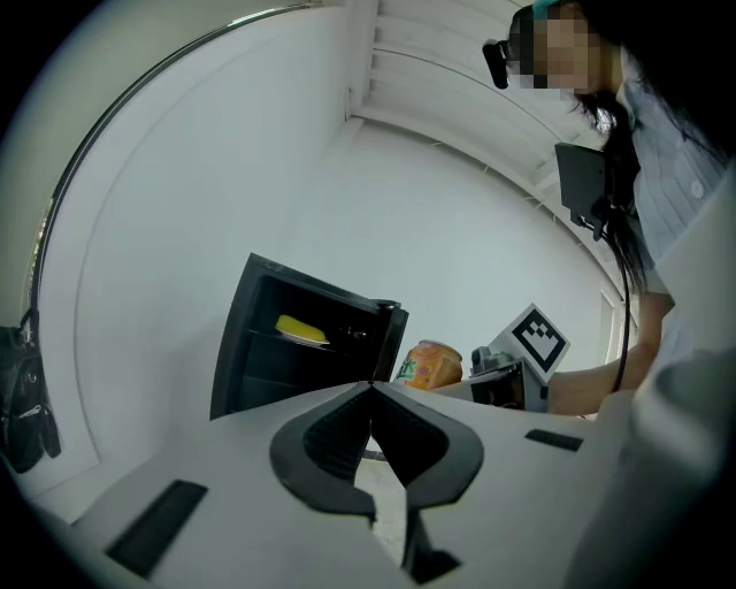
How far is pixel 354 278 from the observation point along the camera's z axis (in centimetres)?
110.6

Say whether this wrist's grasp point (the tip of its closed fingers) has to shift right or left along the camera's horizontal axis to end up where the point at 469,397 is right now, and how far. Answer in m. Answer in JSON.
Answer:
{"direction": "right", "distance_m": 0.077}

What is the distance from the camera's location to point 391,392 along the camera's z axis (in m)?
0.092

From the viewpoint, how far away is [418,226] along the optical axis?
1.202m

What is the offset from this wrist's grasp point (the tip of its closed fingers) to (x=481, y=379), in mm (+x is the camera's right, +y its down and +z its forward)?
(89, 20, 17)

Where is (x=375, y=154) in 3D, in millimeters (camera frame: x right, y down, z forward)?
(56, -1202, 1251)

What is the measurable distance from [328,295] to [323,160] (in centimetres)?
135.9

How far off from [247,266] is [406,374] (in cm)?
35.2

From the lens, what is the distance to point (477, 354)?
0.632ft

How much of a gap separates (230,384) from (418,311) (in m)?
1.050

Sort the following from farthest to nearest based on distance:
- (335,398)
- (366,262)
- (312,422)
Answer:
(366,262) > (335,398) > (312,422)

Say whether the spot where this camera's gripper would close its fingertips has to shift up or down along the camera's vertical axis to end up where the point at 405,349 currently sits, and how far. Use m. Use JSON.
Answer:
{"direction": "down", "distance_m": 0.302}

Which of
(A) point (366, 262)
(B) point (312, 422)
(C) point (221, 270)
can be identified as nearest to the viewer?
(B) point (312, 422)

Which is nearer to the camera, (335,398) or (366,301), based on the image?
(335,398)

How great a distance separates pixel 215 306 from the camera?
62.4 cm

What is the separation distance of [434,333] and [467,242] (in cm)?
76.5

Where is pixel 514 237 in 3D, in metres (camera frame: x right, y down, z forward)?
(1.371, -0.541, 1.312)

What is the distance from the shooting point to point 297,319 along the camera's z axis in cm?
52.7

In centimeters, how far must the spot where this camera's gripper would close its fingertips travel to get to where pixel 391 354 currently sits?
35.0

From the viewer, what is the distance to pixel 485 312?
3.898ft

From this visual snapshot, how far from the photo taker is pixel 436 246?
1.200 meters

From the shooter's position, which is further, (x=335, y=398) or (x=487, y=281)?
(x=487, y=281)

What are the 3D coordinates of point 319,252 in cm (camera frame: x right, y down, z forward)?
(-32.6, -27.7, 109.5)

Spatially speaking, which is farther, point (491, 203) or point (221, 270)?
point (491, 203)

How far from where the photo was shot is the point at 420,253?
117.8cm

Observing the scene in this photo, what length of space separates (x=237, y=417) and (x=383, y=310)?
43.6 centimetres

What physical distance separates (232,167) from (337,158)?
0.997m
